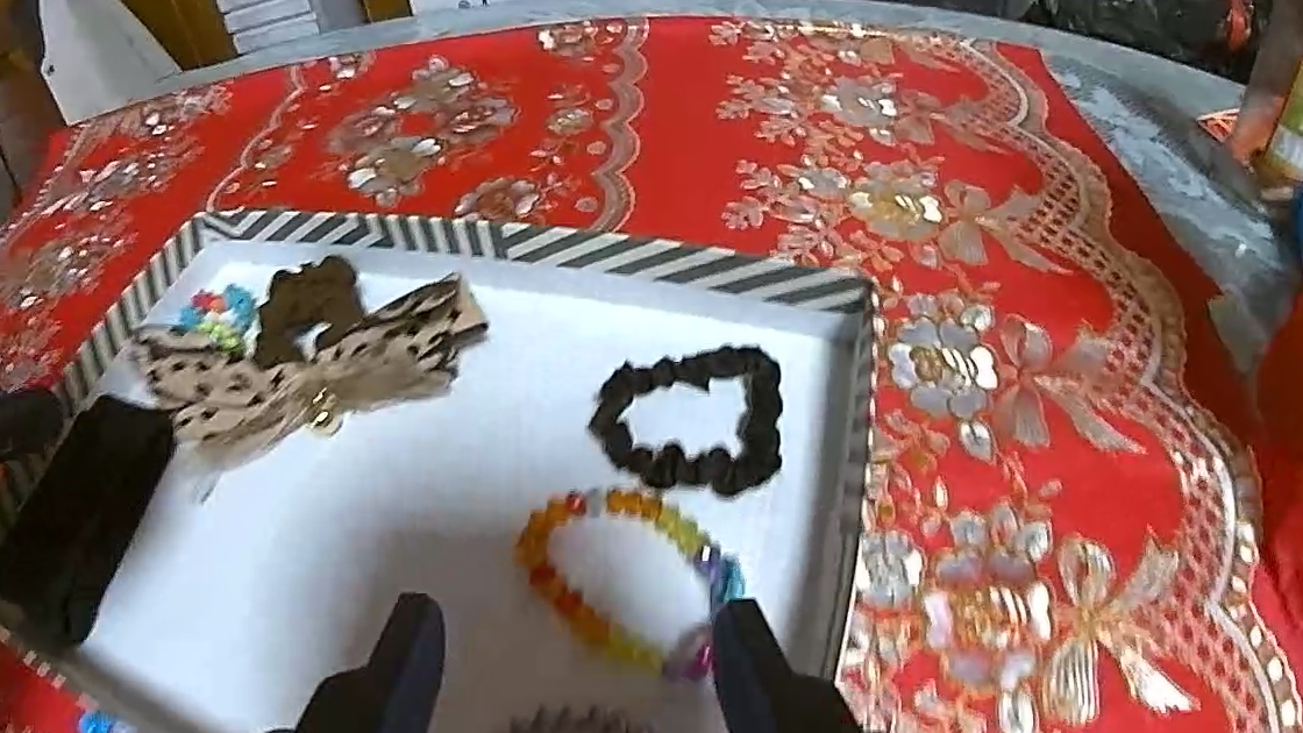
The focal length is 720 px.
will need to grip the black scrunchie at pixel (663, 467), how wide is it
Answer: 6.6 cm
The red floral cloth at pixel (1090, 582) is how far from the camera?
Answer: 19.5 cm
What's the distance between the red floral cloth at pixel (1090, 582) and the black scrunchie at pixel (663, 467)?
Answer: 16.0 cm
